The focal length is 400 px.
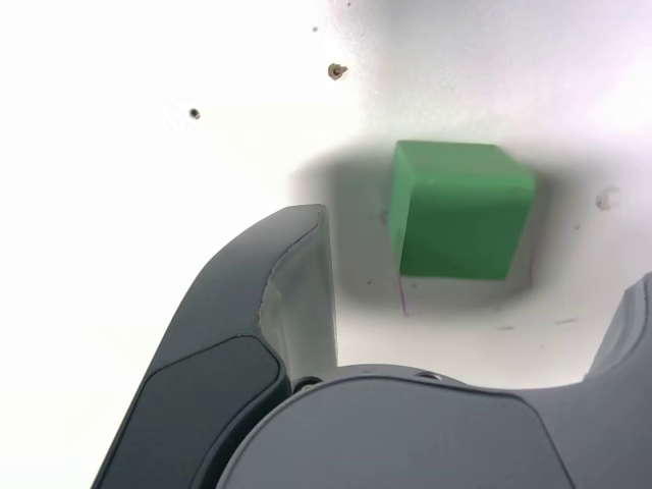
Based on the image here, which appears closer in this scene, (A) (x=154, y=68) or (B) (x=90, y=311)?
(A) (x=154, y=68)

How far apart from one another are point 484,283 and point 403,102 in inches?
3.87

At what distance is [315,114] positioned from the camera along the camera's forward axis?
0.513 feet

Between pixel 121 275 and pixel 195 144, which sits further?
pixel 121 275

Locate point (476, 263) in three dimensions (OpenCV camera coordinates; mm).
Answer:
(56, 7, 146)

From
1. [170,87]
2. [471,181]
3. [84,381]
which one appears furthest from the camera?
[84,381]

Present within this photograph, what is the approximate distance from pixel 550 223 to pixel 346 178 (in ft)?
0.310

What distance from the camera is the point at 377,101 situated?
153 millimetres

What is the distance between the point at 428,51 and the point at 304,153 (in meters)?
0.060

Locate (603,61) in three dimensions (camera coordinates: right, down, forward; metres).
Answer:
(0.102, -0.067, 0.143)

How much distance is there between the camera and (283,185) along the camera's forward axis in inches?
6.78

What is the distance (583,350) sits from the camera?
0.216 metres

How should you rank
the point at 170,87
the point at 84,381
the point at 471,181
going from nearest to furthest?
1. the point at 471,181
2. the point at 170,87
3. the point at 84,381

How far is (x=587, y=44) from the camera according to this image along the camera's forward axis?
0.141 metres

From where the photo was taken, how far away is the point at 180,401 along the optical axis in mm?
64

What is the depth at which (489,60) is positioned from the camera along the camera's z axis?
0.474 ft

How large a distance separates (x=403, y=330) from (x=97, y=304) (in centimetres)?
16.3

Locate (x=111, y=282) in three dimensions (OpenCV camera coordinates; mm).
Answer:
(-108, 19, 201)

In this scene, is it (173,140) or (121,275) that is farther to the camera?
(121,275)

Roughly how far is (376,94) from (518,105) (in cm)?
5.5

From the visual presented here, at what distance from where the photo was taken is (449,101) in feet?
0.500

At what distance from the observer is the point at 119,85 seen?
153 mm

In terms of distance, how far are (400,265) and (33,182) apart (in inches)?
6.43
